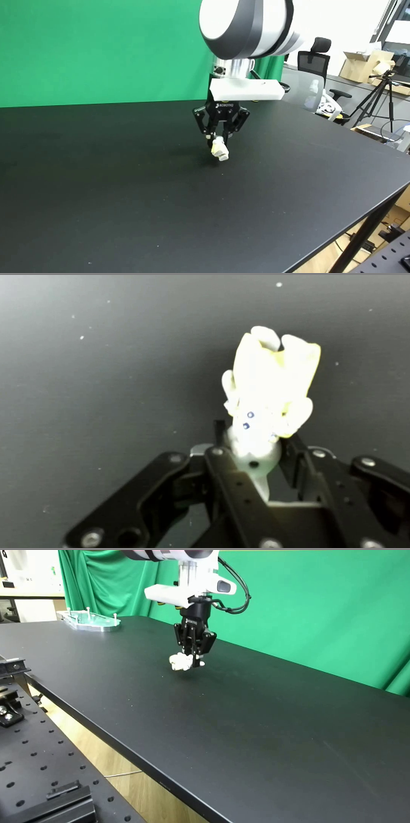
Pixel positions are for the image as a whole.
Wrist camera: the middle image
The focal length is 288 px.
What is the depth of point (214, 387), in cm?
18.7
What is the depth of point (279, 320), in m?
0.17
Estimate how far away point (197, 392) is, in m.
0.19
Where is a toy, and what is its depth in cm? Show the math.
Location: (271, 380)
Edges: (224, 388), (300, 427)
Size in the image = √((300 − 224)² + (427 − 388)²) = 85 px
Actual size ≈ 4.5 cm
Distance from the camera = focal length × actual size / size in the image = 288 × 4.5 / 85 = 15.2 cm
